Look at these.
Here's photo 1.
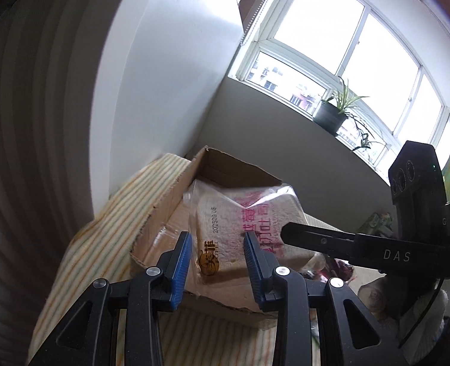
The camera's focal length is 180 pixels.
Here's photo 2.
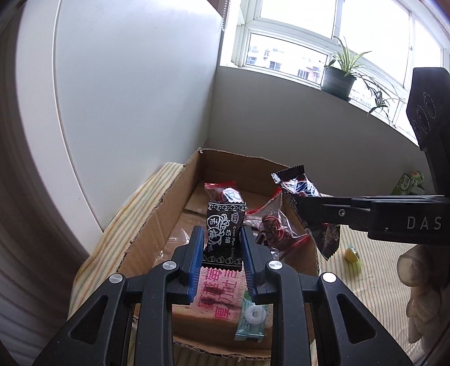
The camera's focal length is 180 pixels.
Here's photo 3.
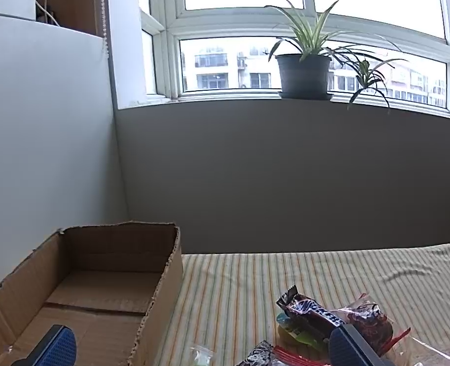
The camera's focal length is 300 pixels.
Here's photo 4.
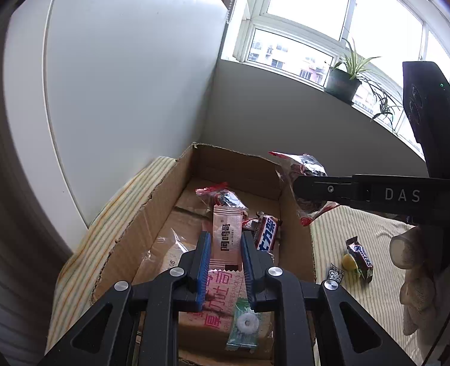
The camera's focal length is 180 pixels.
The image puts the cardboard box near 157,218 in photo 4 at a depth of 19.3 centimeters.
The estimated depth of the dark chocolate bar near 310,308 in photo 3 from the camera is 24.0 centimeters.
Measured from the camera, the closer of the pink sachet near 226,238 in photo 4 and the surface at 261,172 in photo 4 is the pink sachet near 226,238 in photo 4.
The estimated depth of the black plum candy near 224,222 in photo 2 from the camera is 12.0 centimeters.
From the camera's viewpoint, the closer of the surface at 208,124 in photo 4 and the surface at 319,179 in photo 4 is the surface at 319,179 in photo 4.
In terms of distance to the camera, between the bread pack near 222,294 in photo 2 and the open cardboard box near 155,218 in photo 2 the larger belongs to the open cardboard box.
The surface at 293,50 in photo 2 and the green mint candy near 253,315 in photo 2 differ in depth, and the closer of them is the green mint candy near 253,315 in photo 2.
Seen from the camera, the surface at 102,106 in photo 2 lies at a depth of 14.5 centimeters.
